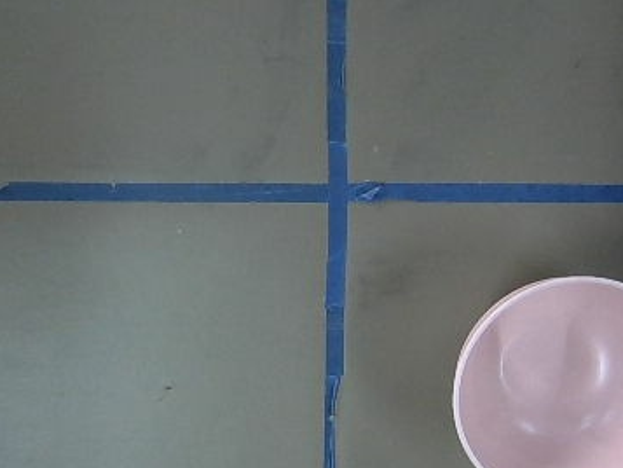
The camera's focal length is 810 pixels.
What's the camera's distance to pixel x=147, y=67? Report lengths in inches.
16.9 in

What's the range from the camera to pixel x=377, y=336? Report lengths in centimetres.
44.6 cm

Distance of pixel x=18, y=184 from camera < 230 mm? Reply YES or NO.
NO

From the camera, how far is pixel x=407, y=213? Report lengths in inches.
17.2 in

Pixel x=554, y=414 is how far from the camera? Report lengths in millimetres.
442 mm

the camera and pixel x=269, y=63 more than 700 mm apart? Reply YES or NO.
NO

